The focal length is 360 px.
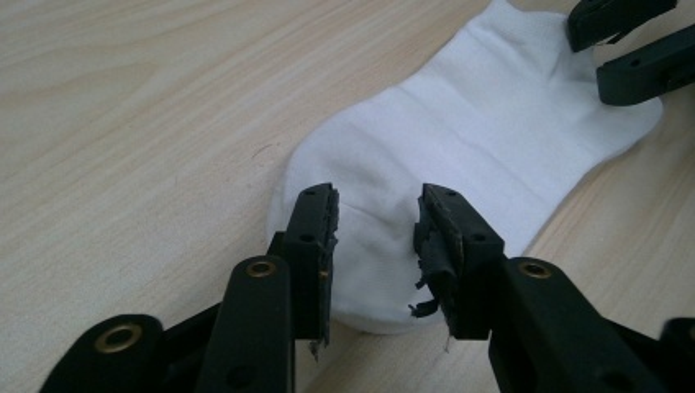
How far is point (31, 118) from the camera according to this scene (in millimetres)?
127

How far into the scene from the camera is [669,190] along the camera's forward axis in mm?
161

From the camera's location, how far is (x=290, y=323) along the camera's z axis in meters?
0.057

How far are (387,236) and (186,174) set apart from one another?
76mm

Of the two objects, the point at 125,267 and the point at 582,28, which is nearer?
the point at 125,267

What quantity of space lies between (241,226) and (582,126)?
156 mm

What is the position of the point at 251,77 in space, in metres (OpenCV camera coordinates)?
(-0.041, -0.050, 0.150)

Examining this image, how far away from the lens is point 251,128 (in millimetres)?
140

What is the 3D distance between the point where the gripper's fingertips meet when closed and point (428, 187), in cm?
2.2

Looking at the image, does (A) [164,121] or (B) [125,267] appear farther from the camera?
(A) [164,121]

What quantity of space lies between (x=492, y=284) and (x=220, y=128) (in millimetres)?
112

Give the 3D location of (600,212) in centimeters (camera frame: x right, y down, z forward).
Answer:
(10.7, 0.6, 15.0)

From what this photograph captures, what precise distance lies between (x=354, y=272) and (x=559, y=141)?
118 millimetres

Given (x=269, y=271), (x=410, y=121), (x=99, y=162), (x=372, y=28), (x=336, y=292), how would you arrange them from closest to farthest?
1. (x=269, y=271)
2. (x=336, y=292)
3. (x=99, y=162)
4. (x=410, y=121)
5. (x=372, y=28)

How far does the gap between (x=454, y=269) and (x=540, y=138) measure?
11.1 cm

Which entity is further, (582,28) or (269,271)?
(582,28)

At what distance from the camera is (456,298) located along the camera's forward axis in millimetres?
73

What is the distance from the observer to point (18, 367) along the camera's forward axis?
96 millimetres

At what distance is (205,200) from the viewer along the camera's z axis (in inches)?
4.90

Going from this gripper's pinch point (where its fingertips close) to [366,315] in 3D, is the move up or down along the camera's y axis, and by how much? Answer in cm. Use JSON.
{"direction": "down", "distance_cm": 2.8}

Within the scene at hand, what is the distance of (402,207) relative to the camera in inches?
4.29

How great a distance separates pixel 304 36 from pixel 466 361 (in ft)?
0.492

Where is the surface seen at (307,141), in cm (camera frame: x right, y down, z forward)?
(-1.4, -2.0, 12.8)

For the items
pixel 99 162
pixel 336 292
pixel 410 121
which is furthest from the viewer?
pixel 410 121

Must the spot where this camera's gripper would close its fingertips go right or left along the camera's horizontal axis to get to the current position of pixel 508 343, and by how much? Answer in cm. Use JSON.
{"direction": "right", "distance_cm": 2.0}

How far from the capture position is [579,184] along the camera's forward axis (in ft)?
0.506

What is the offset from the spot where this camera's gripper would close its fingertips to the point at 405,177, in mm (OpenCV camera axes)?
(10, -14, 4)
